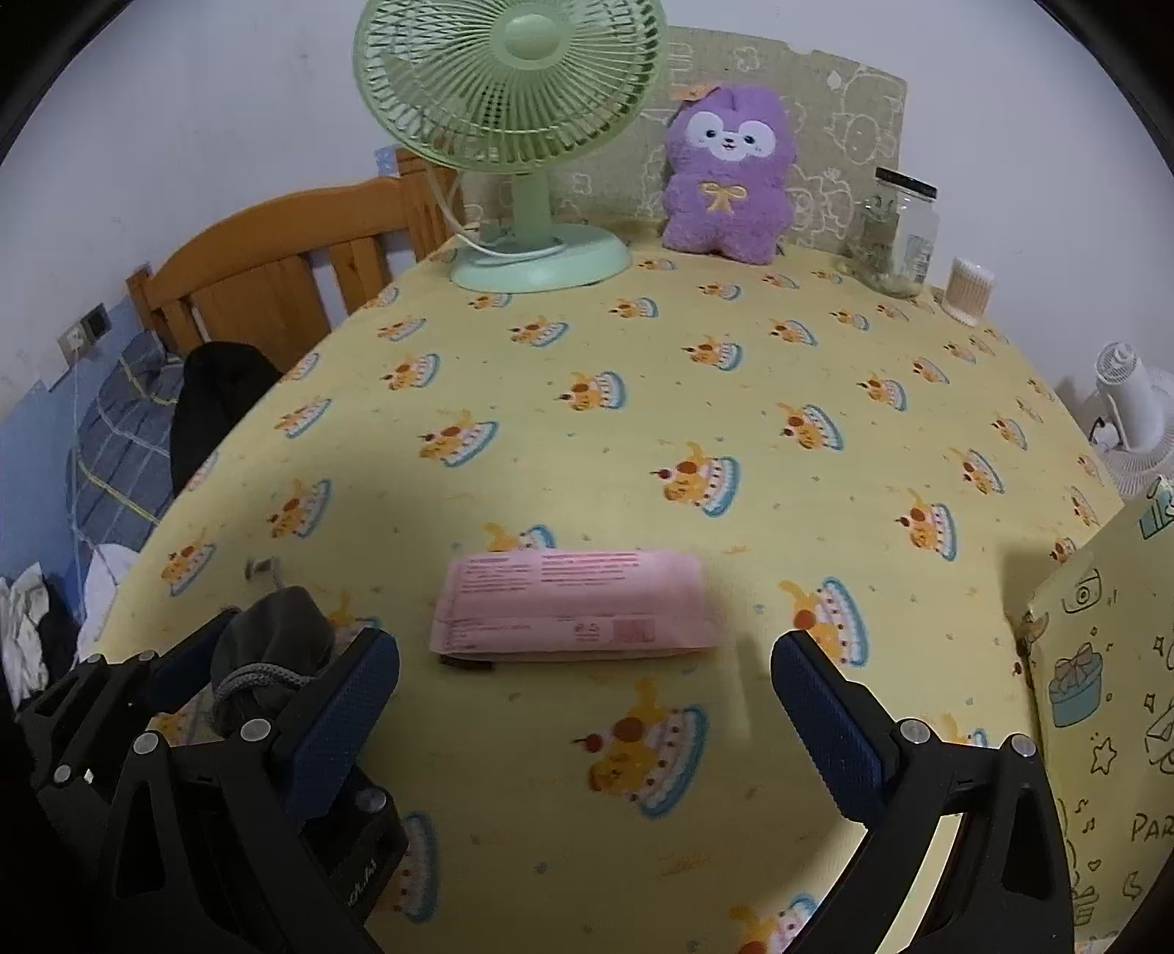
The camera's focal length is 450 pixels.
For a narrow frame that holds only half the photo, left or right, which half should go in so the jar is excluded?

left

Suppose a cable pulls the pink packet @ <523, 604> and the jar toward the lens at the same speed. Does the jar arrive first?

no

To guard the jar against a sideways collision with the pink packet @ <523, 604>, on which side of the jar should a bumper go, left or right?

left

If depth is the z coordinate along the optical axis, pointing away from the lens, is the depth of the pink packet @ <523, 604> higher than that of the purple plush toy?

no

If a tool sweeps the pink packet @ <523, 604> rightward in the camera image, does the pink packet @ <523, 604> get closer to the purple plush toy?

yes

